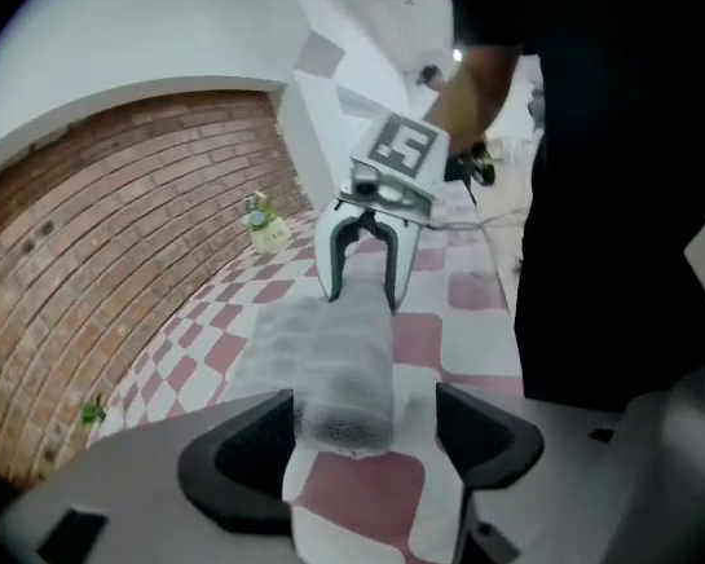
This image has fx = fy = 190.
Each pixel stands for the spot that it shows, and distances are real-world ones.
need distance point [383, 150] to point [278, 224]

50.3 cm

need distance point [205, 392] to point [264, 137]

108.2 cm

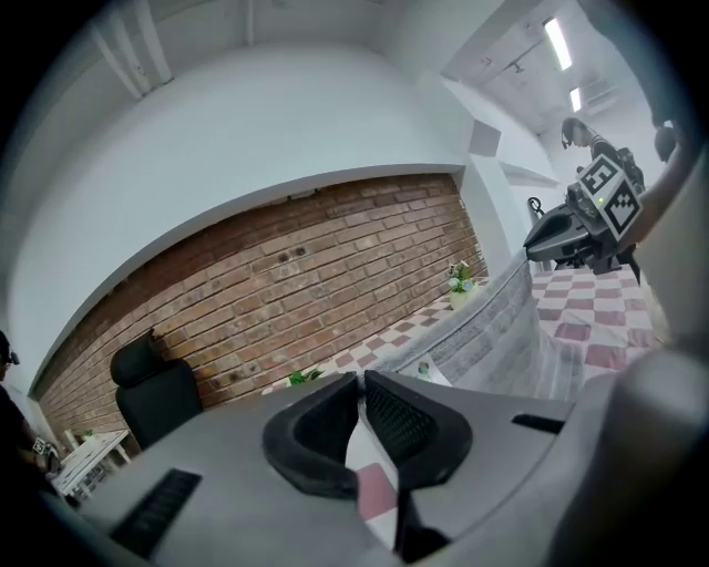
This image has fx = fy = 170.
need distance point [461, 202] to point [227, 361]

154.2 cm

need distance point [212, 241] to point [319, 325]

55.8 cm

